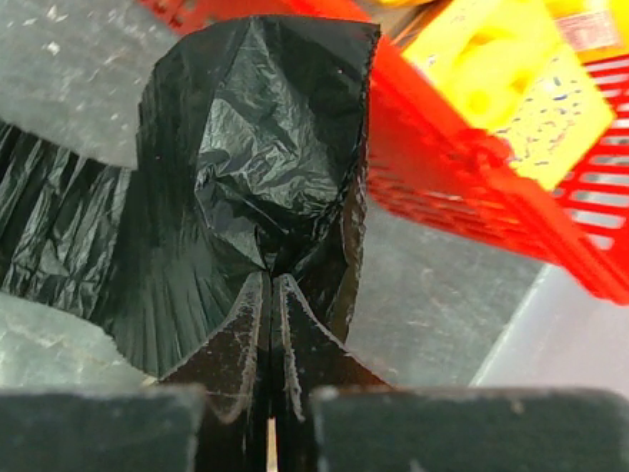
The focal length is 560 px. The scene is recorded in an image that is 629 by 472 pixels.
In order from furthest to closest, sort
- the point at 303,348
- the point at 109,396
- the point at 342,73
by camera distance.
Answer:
the point at 342,73 → the point at 303,348 → the point at 109,396

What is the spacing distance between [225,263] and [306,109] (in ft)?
0.152

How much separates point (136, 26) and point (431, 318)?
37.9 cm

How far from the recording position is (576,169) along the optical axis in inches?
16.04

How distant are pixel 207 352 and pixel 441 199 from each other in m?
0.317

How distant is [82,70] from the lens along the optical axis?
40.2cm

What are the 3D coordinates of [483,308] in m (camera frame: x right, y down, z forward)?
(0.175, 0.075, 0.595)

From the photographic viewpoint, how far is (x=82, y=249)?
41.2 centimetres

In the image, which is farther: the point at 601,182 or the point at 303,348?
the point at 601,182

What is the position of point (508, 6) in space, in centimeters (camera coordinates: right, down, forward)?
(11.7, -13.9, 34.1)

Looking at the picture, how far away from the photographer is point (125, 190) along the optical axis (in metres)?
0.419

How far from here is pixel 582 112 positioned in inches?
14.50

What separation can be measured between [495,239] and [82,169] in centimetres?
30.4

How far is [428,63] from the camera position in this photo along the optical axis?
0.326 m

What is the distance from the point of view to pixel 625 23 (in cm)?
41.0

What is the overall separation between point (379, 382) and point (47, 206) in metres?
0.380

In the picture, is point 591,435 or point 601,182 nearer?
point 591,435

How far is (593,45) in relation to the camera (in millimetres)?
435

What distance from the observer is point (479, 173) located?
269 millimetres

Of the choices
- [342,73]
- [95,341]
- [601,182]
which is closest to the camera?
[342,73]

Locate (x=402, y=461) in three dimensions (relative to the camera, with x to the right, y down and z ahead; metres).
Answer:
(0.005, 0.013, 0.032)

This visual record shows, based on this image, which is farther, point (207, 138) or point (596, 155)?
point (596, 155)

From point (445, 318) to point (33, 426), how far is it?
56.6 cm
